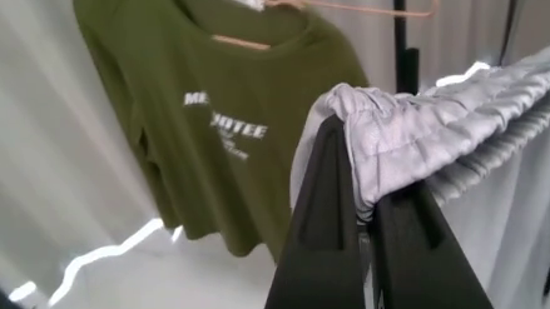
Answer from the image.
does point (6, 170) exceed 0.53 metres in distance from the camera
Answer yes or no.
yes
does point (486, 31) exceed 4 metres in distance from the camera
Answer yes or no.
no
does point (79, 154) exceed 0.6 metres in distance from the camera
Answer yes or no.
yes
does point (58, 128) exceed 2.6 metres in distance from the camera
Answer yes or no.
no
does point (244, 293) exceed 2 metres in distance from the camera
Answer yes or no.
no
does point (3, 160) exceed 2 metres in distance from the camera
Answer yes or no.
no
